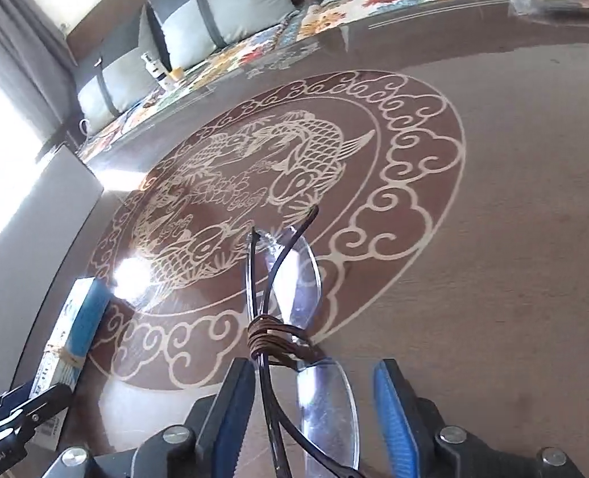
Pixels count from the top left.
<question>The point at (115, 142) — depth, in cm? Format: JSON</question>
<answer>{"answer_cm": 67.1}</answer>
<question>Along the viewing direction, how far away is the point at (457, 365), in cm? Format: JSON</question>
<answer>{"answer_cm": 11.0}</answer>
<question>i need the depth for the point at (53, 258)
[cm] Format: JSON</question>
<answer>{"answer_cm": 37.2}</answer>
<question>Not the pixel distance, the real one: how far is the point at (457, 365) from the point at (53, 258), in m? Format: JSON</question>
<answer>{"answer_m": 0.453}</answer>
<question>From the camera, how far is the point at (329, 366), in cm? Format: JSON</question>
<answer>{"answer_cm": 13.3}</answer>
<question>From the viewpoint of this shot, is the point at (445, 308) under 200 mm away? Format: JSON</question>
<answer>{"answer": true}</answer>
